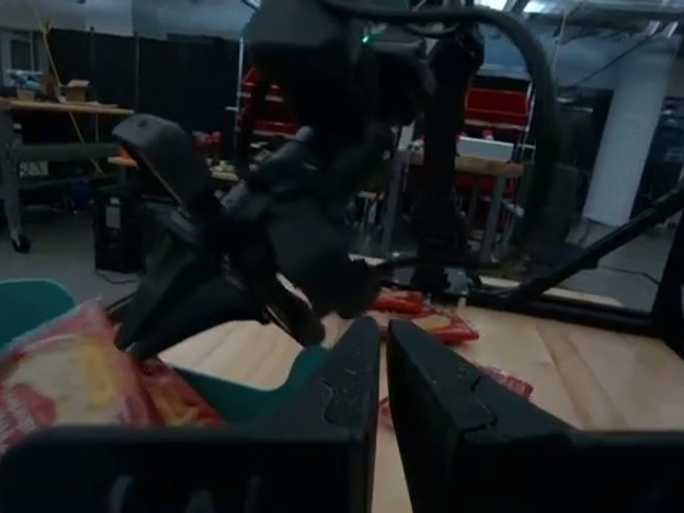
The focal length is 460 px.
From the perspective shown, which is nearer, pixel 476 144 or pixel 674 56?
pixel 476 144

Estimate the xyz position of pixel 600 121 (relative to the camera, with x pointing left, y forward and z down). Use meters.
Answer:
(-2.544, 4.498, -1.324)

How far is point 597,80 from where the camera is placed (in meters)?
4.457

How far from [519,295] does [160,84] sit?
3.744m

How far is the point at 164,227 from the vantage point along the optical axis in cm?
25.1

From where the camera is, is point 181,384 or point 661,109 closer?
point 181,384

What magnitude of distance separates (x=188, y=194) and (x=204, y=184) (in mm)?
10

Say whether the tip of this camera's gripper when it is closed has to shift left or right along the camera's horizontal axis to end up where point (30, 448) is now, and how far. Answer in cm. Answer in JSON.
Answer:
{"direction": "left", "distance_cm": 3.3}

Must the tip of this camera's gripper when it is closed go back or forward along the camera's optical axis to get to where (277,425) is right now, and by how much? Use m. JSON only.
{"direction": "back", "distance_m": 0.050}

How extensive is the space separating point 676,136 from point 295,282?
544.4 centimetres

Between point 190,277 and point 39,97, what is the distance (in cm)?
389.8

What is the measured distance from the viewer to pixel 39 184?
323.3cm

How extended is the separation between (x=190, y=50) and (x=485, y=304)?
3703mm

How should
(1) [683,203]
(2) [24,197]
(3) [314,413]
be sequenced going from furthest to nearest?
(2) [24,197] → (1) [683,203] → (3) [314,413]

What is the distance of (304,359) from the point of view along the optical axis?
0.298 metres

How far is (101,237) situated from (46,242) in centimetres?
72.0

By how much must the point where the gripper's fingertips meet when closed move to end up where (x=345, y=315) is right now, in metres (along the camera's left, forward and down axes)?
(0.009, 0.149, 0.013)

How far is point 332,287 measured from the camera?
241 millimetres

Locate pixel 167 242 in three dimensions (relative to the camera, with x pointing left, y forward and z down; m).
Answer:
(0.097, 0.257, -0.007)

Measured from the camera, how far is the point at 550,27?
4.446 meters

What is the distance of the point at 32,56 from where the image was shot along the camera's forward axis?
407.7cm

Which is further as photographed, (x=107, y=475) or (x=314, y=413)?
(x=314, y=413)

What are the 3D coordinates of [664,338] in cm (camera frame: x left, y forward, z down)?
(-49.0, 68.9, 12.4)

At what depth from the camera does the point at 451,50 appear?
19.72 inches

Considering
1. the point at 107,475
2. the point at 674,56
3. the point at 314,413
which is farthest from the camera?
the point at 674,56

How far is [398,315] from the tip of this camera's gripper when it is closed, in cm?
53.7

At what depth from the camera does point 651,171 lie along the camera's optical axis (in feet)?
14.722
